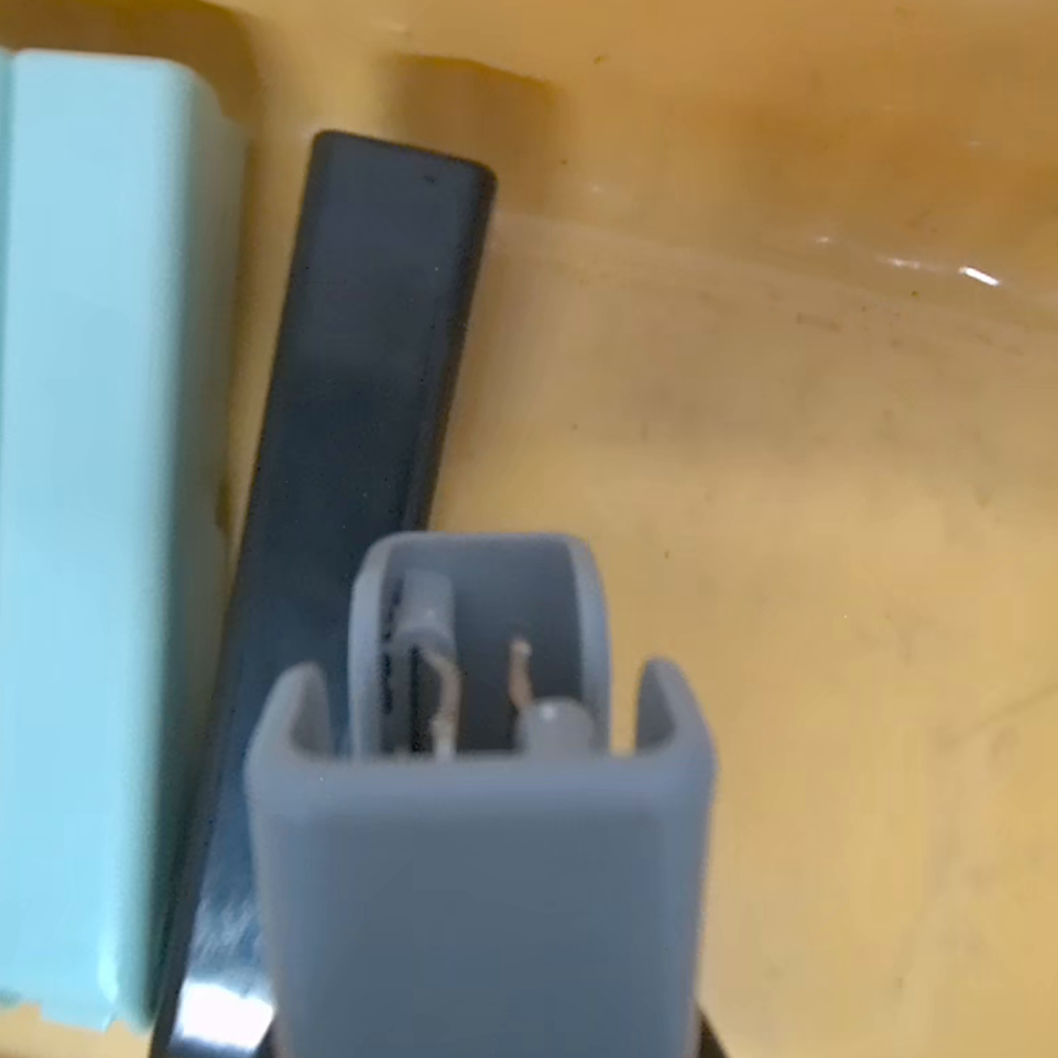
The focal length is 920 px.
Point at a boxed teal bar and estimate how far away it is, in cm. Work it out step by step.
Pixel: (122, 137)
Endpoints: (86, 1024), (129, 59)
Apparent size = sqrt((129 - 86)^2 + (1024 - 59)^2) = 966 px
Physical size: about 13.0 cm
Depth = focal length * physical size / apparent size = 920 * 13.0 / 966 = 12.4 cm
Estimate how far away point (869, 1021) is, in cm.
17.0
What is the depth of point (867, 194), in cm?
14.7
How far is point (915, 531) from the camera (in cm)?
16.1
